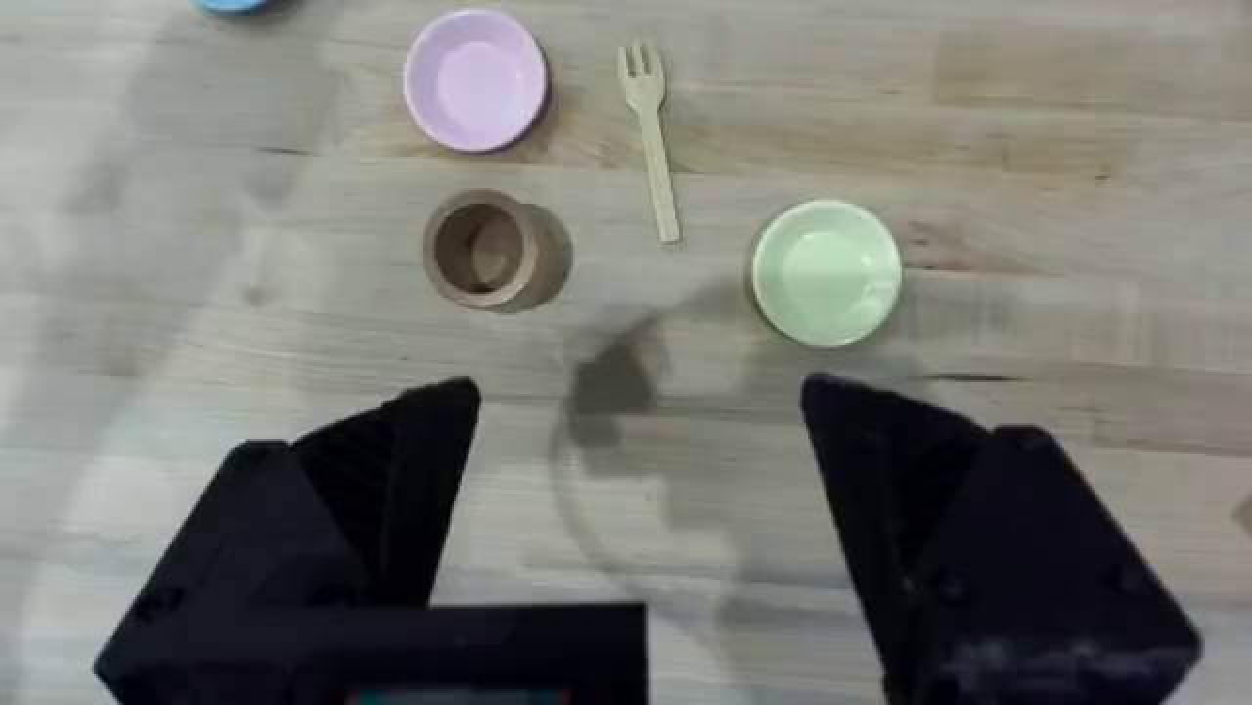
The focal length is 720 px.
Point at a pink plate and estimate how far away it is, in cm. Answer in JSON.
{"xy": [476, 67], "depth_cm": 40.0}
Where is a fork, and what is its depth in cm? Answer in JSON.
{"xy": [640, 69], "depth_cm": 39.8}
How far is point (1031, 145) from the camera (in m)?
0.393
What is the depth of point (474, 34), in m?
0.397
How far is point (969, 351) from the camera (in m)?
0.394
